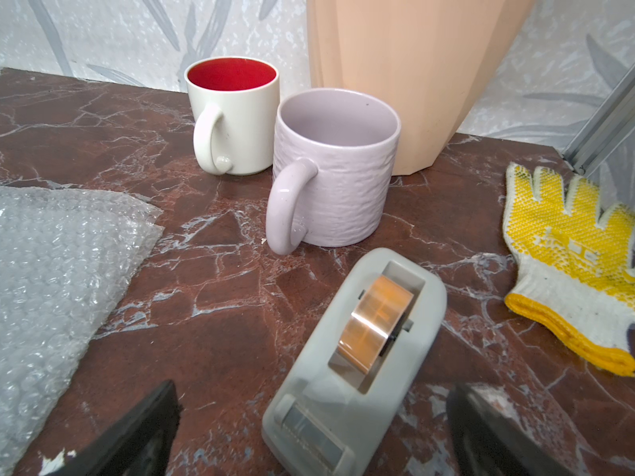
Q1. What's the camera depth reading for the point at (450, 127) (cm)? Roughly is fine. Leave out the unit.
A1. 26

Q2. Identify whichever of the point at (266, 270) and the point at (277, 247) lies farther from the camera.
A2. point at (266, 270)

Q3. Determine whether the point at (91, 283) is positioned farther from the camera than the point at (578, 209).
A3. No

